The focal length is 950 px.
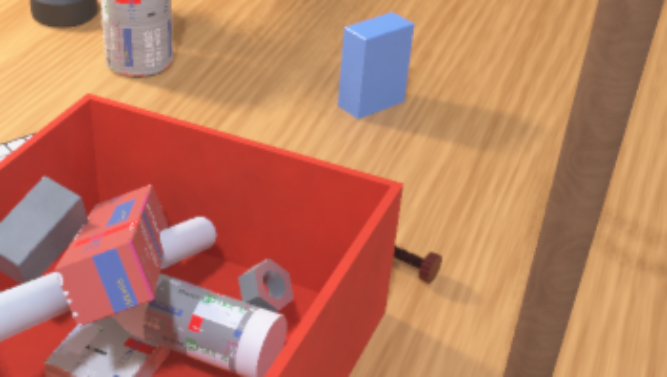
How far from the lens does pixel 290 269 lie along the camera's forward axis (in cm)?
73.6

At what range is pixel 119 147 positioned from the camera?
0.740m

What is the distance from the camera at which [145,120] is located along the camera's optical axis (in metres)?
0.714

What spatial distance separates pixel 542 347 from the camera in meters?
0.557

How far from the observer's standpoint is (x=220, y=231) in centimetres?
74.5

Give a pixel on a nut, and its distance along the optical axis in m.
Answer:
(275, 284), 0.656 m

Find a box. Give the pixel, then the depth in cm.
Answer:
(115, 257), 51.9 cm

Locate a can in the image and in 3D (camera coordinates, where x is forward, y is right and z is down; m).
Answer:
(136,16), at (0.950, -0.201, -0.175)
